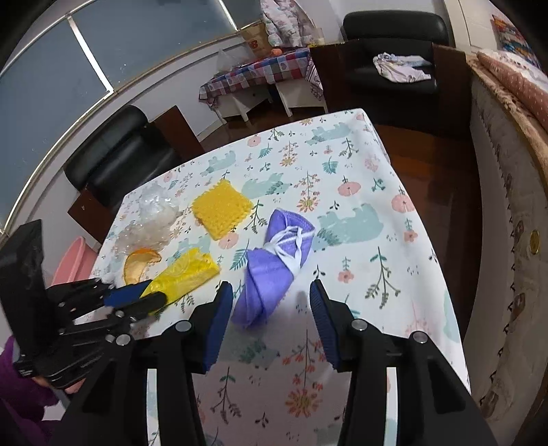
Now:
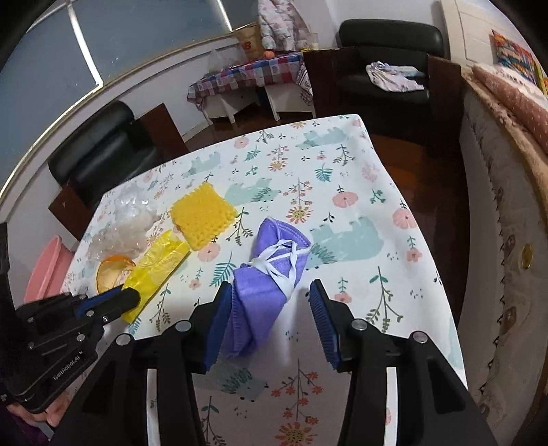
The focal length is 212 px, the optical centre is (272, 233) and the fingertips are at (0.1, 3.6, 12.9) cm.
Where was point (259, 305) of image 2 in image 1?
[269, 280]
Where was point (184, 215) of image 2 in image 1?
[204, 209]
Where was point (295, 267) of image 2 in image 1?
[301, 248]
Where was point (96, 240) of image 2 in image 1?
[122, 236]
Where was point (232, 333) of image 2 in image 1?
[245, 306]
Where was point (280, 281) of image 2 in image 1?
[287, 260]
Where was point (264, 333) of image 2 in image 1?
[276, 304]
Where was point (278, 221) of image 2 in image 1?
[286, 211]
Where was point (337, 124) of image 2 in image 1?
[342, 119]
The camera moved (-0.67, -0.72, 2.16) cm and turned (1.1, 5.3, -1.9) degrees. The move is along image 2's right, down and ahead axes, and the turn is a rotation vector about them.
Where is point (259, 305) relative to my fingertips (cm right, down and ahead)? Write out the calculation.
Same point in image 1: (269, 280)
Lens distortion: too large to triangulate
Depth by eye ≈ 11.5 cm
Right of the camera ≈ -0.7 cm
Down from the camera ≈ 4.1 cm
From the fingertips = (right, down, depth) − fingertips = (-0.7, 4.1, 11.5) − (0.1, 3.6, 12.9) = (-0.8, 0.5, -1.4) cm
Would the fingertips close on that exact spot? yes
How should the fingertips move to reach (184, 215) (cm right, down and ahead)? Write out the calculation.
Same point in image 1: (204, 209)
Lens distortion: small
Without the rotation = (204, 209) rotated by (-1.1, -5.3, 1.9) degrees = (183, 210)
Disparity in y = 210 − 215 = -5 px, too small to triangulate
Depth by eye ≈ 20.9 cm
Right of the camera ≈ -9.3 cm
Down from the camera ≈ -1.9 cm
From the fingertips = (right, down, depth) − fingertips = (-9.3, -1.9, 20.9) − (0.1, 3.6, 12.9) = (-9.4, -5.5, 8.0) cm
Would the fingertips close on that exact spot? no
